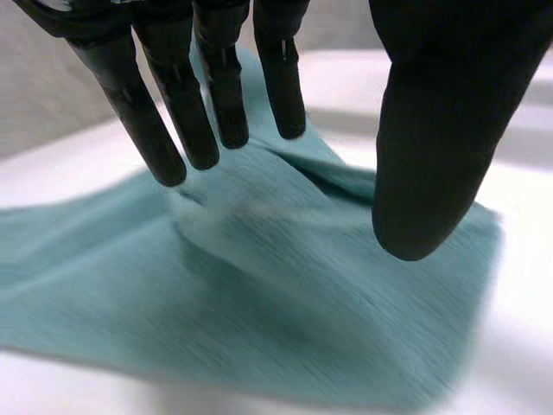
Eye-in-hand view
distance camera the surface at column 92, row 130 ~70.4 cm
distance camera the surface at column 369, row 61 ~76.5 cm
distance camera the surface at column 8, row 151 ~63.6 cm
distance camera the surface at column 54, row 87 ~65.0 cm
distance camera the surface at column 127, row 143 ~62.6 cm
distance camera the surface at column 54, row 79 ~64.6 cm
